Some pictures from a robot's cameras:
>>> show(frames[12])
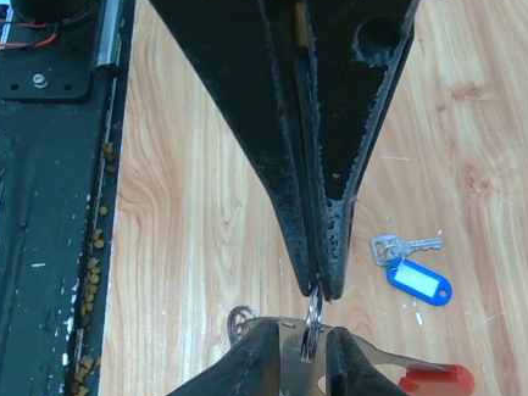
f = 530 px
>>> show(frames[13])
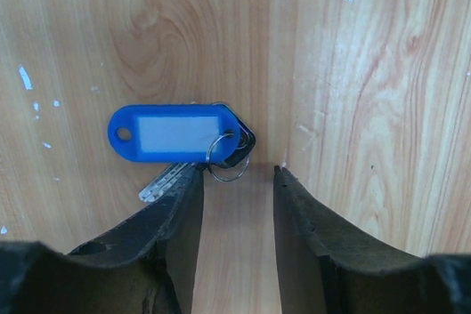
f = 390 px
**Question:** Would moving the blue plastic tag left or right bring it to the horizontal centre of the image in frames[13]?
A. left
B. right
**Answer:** B

